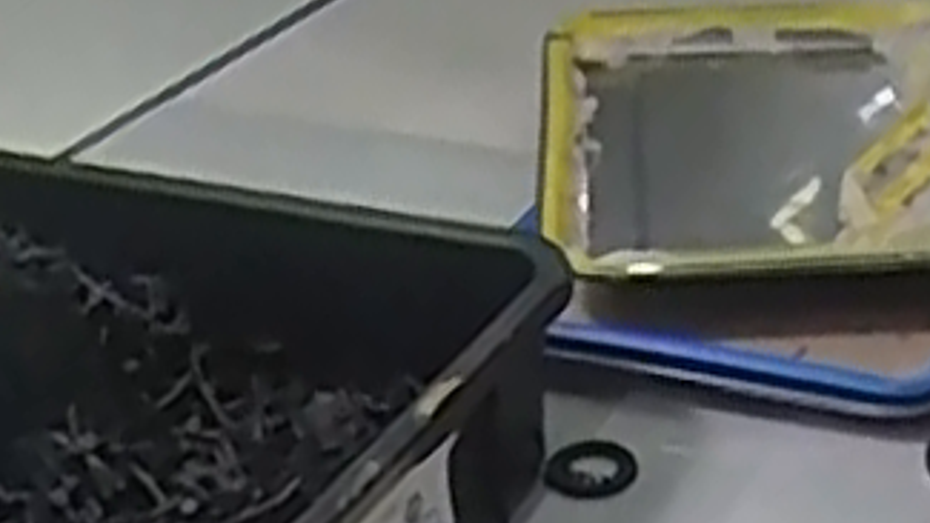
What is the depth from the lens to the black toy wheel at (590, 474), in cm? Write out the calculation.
Opposite edges: (543, 470), (638, 470)
Physical size parallel to the image plane ≈ 4.2 cm
Apparent size = 638 − 543 = 95 px
Focal length ≈ 1750 px
Distance = focal length × physical size ÷ apparent size = 1750 × 4.2 ÷ 95 = 77.4 cm
